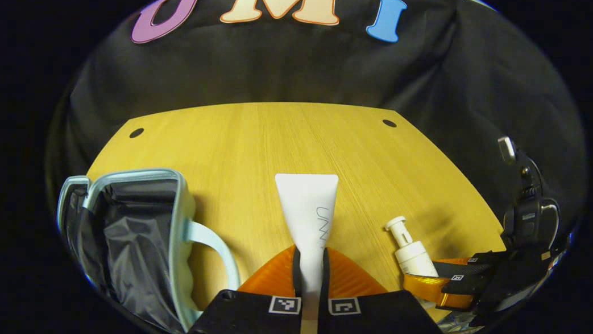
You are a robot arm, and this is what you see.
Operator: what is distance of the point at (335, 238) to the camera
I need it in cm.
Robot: 23 cm
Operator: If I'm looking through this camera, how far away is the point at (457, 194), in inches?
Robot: 12 in
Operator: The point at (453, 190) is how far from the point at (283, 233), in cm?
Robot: 40 cm
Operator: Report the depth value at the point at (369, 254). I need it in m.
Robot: 0.21 m
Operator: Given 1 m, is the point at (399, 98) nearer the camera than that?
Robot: yes
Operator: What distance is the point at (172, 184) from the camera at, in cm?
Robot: 21 cm
